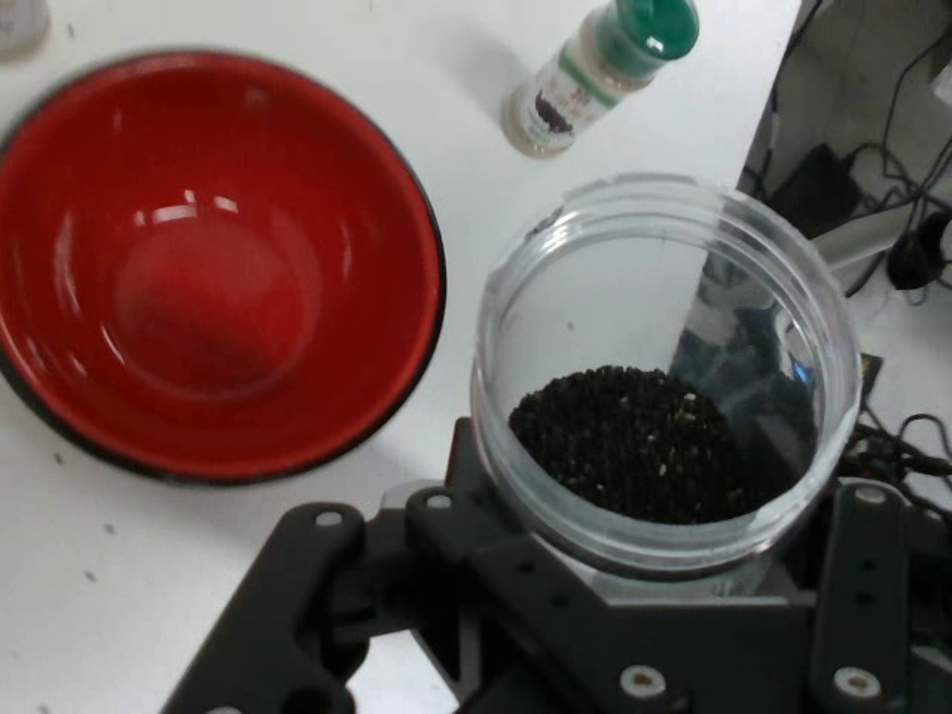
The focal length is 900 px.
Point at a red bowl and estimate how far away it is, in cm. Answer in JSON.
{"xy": [223, 274], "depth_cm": 35.8}
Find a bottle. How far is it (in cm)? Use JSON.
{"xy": [629, 37], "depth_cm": 34.8}
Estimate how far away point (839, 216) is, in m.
1.231
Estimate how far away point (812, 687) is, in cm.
9.6
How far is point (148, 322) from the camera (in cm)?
34.2
